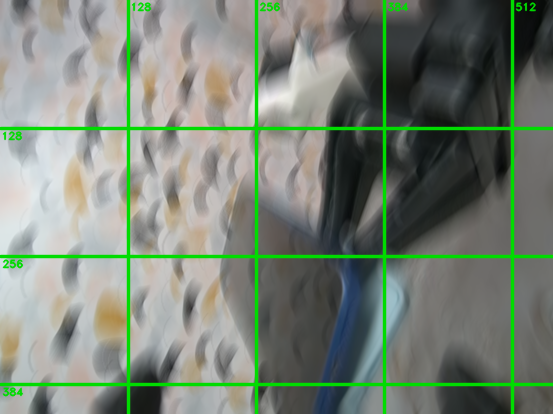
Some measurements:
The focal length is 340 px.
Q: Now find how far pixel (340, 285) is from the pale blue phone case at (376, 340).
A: ~1.0 inches
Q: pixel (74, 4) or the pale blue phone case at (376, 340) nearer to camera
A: the pale blue phone case at (376, 340)
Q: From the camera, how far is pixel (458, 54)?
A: ~4.0 inches
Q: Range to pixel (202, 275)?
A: ~28.2 inches
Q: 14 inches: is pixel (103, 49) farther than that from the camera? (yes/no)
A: yes
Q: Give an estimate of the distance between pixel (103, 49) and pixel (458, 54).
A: ~30.5 inches
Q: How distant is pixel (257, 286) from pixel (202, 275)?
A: ~22.2 inches
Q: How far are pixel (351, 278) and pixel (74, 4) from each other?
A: ~32.5 inches
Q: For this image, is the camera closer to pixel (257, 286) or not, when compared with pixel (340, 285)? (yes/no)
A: no
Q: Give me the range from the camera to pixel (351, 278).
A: ~5.2 inches
